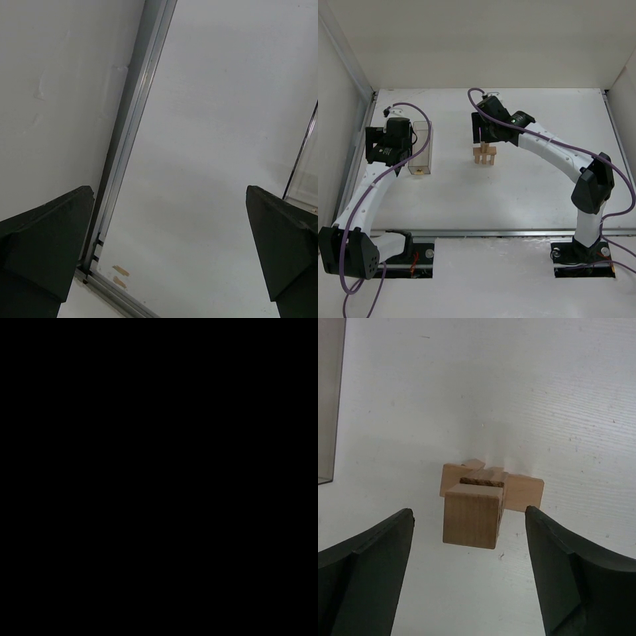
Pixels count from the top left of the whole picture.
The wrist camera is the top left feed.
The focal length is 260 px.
Find: distance between gripper tips and the metal rail @ <129, 126>. Answer in a sentence.
=> It measures 28.8 centimetres.
